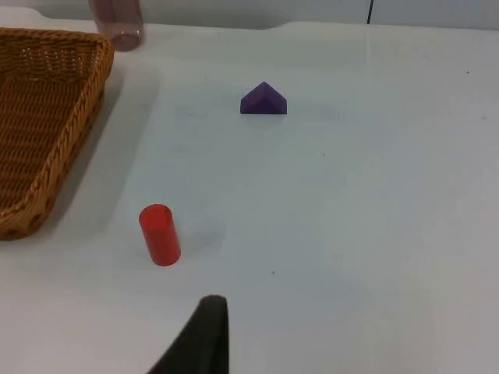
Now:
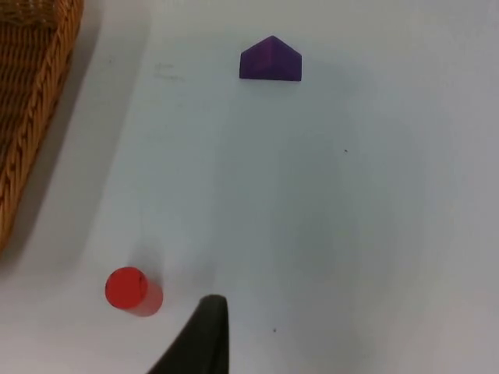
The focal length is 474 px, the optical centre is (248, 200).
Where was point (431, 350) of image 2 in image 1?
[398, 275]
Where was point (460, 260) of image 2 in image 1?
[415, 214]
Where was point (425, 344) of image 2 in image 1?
[392, 271]
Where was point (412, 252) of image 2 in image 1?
[375, 210]
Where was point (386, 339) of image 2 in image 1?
[359, 268]
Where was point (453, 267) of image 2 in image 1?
[410, 219]
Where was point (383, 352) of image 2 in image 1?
[358, 277]
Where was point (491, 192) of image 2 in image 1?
[434, 171]
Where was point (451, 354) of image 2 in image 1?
[416, 277]
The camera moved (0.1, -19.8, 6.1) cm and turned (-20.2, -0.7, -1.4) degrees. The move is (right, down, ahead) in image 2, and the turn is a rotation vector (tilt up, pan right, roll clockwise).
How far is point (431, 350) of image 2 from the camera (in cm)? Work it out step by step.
In image 1: (398, 275)
Lens distortion: small
With the camera's turn undone = (398, 275) rotated by (20.2, 0.7, 1.4) degrees = (405, 110)
Disparity in y = 110 - 350 = -240 px
Pixels from centre = 110 - 200 = -90 px
Depth = (focal length × move down - pixels from centre × move ahead) / disparity = (474 × (-19.8) - (-90) × 6.1) / (-240) = (-9385.2 - (-549)) / (-240) = -8836.2 / (-240) = 36.8 cm
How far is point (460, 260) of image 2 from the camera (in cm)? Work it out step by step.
In image 1: (415, 214)
Lens distortion: small
With the camera's turn undone = (415, 214) rotated by (20.2, 0.7, 1.4) degrees = (432, 46)
Disparity in y = 46 - 260 = -214 px
Pixels from centre = 46 - 200 = -154 px
Depth = (focal length × move down - pixels from centre × move ahead) / disparity = (474 × (-19.8) - (-154) × 6.1) / (-214) = (-9385.2 - (-939.4)) / (-214) = -8445.8 / (-214) = 39.5 cm
